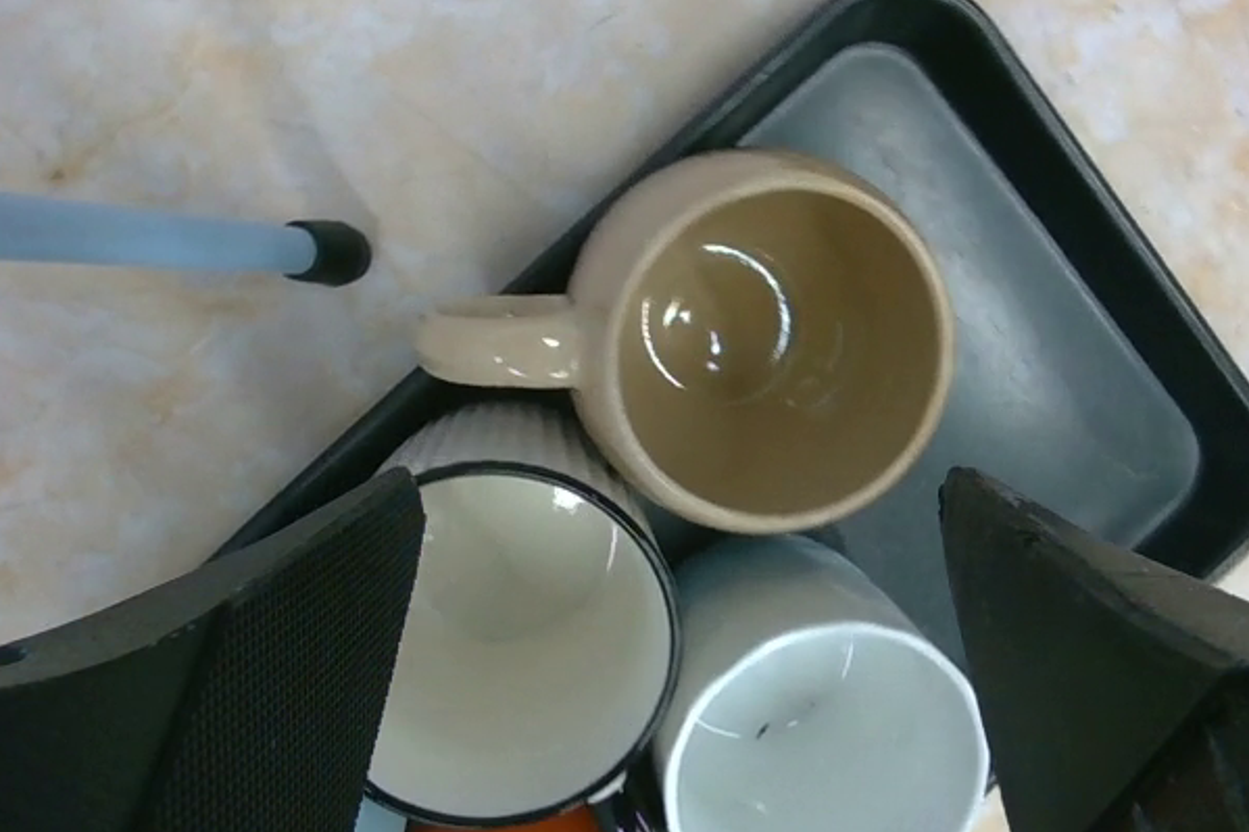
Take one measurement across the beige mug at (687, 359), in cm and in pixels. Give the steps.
Physical size: about 8.5 cm
Edge pixels: (622, 473), (804, 157)
Size in pixels = sqrt((804 - 622)^2 + (473 - 157)^2) = 365 px
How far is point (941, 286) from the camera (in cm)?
21.5
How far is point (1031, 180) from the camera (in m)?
0.301
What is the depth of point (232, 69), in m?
0.267
